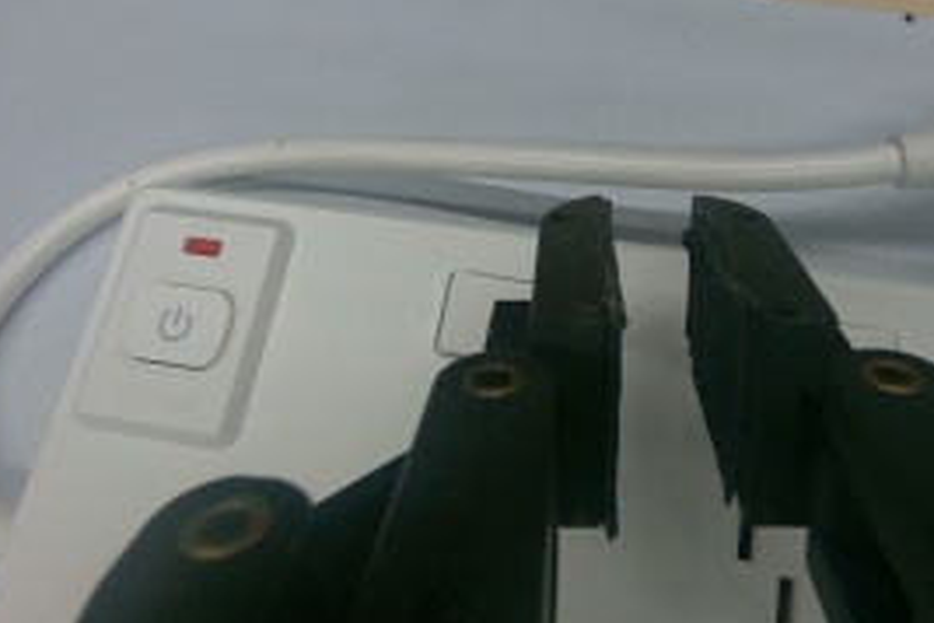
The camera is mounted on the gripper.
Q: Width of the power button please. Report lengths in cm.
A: That'd be about 1.3 cm.
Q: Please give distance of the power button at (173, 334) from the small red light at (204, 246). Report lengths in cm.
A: approx 1.5 cm
